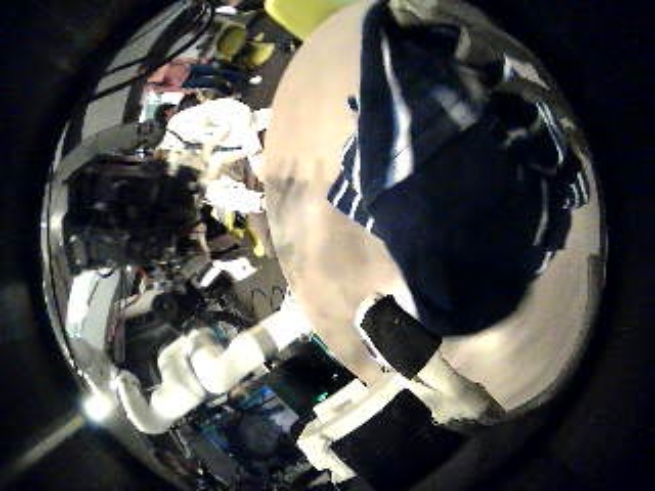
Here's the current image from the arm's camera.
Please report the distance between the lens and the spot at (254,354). ~28.5 centimetres
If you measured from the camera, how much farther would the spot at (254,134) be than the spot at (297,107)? ~32.8 centimetres
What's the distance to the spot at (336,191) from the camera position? ~19.9 centimetres
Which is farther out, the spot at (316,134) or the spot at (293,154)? The spot at (293,154)
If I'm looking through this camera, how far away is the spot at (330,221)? ~22.7 centimetres
